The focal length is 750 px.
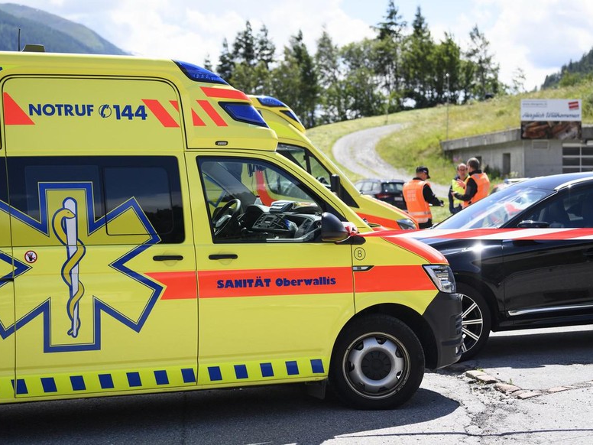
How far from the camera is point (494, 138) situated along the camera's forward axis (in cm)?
4656

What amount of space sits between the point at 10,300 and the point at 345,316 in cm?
226

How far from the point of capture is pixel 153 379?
16.5 ft

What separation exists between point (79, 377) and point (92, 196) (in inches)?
46.7

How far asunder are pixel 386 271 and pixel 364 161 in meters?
54.2

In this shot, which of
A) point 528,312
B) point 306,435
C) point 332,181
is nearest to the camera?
point 306,435

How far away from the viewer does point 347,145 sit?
67146 mm

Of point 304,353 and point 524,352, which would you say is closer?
point 304,353

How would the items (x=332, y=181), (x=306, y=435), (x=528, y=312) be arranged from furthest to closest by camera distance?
(x=332, y=181)
(x=528, y=312)
(x=306, y=435)

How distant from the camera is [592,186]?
7.73 meters

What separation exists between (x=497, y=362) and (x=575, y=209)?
6.00ft

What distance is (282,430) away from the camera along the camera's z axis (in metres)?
5.17

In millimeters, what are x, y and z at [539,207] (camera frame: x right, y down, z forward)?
(2453, -151, 7621)

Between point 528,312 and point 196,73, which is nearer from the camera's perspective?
point 196,73

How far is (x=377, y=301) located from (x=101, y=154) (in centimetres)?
219

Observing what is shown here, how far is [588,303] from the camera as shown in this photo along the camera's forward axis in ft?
24.4

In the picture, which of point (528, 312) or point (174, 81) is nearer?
point (174, 81)

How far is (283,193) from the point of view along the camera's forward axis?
5.63m

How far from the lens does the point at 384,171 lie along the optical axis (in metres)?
55.6

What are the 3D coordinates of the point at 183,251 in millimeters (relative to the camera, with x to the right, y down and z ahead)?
(-766, 199, 5079)

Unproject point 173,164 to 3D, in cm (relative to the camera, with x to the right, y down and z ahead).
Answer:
(-84, -39, 514)

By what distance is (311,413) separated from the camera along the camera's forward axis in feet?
18.4

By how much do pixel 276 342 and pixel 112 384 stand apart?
113 cm
